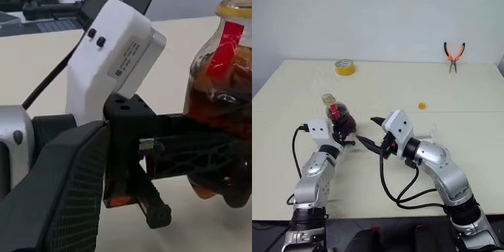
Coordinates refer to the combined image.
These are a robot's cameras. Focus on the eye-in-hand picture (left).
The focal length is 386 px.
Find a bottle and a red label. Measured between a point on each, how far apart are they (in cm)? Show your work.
Bottle: pixel (234, 112), depth: about 24.4 cm
Red label: pixel (224, 48), depth: about 24.7 cm
Gap across the image: about 4.1 cm
Depth gap = 24.7 - 24.4 = 0.3 cm
Straight-line distance = sqrt(gap across the image^2 + depth gap^2) = sqrt(4.1^2 + 0.3^2) = 4.1 cm
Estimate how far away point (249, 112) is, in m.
0.244
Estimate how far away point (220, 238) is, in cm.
29.8
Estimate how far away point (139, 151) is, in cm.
21.4
